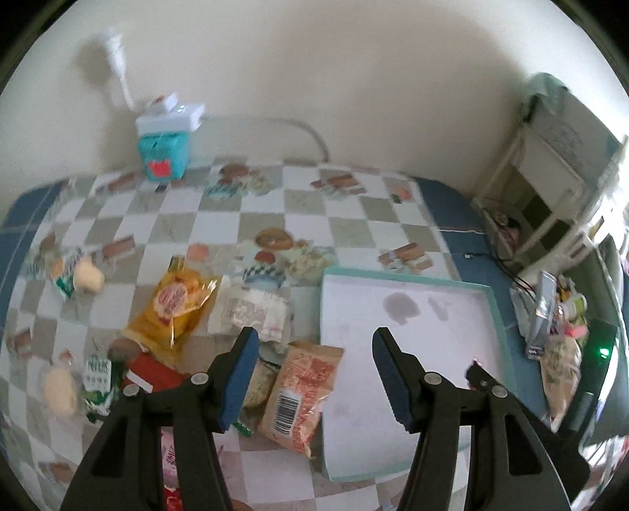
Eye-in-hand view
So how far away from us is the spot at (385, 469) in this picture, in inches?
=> 7.3 in.
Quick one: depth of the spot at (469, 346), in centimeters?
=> 28.6 cm.
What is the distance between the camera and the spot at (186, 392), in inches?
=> 2.5 in.
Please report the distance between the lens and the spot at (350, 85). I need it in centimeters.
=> 32.0 cm.
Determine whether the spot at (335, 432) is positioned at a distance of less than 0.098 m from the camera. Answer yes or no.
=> No.
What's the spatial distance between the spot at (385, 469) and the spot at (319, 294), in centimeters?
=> 22.2 cm.
